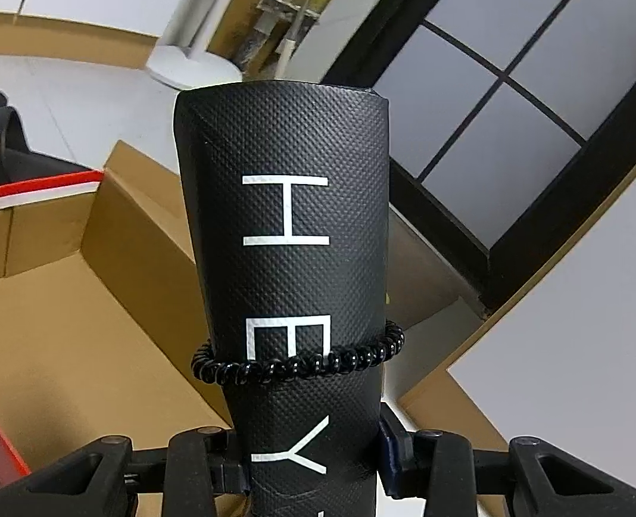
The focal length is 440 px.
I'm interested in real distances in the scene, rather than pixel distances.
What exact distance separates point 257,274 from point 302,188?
19 mm

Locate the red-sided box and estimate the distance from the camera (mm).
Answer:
(30, 285), 347 mm

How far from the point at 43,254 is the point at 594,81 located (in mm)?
997

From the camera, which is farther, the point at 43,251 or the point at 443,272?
the point at 443,272

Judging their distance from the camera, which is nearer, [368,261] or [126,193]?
[368,261]

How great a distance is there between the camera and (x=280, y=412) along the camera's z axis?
9.0cm

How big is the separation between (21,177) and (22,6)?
0.492 metres

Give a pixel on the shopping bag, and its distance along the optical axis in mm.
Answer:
(289, 261), 86 mm

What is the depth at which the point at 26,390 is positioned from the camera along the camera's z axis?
27.5cm

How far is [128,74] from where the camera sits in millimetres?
866

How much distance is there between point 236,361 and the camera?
0.090 m

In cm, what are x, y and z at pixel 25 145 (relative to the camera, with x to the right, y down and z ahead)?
(-34.7, -14.5, 43.2)

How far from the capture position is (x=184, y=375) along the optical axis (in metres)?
0.377

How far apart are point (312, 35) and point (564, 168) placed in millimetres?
725

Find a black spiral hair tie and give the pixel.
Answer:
(298, 366)

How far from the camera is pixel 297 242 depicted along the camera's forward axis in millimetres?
85

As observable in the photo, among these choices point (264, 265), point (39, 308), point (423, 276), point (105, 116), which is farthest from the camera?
point (423, 276)

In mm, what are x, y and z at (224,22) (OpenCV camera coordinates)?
(-248, -638, 1046)

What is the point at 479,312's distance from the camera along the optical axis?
91.0 centimetres

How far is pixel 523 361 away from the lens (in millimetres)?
428
